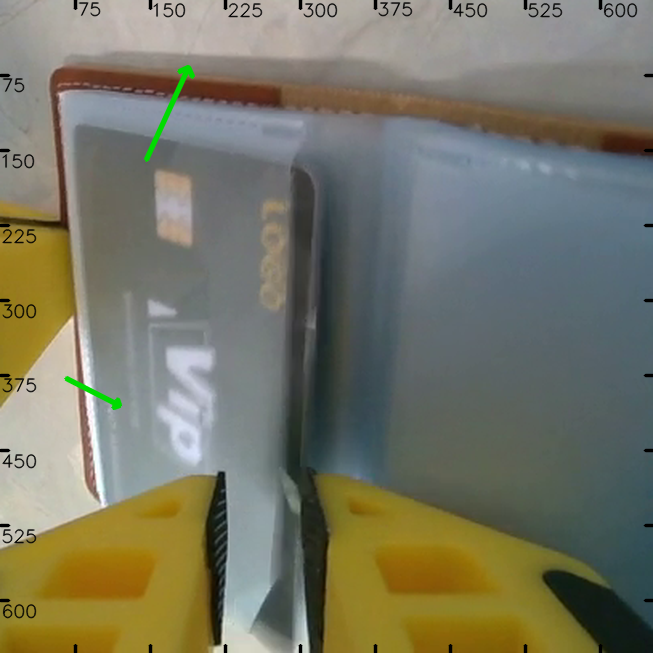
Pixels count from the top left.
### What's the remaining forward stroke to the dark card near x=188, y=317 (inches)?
0.9

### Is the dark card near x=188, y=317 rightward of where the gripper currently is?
No

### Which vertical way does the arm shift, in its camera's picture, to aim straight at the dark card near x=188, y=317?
up

